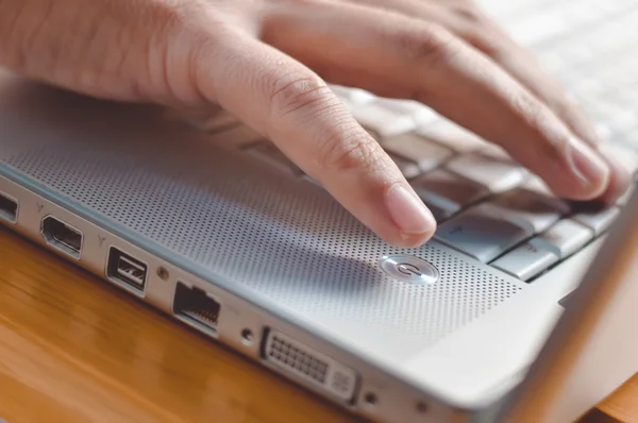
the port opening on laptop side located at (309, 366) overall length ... 2.7cm
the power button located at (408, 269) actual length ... 1.4cm
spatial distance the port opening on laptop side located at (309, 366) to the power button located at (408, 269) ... 3.9cm
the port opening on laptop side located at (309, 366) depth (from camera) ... 26.8cm
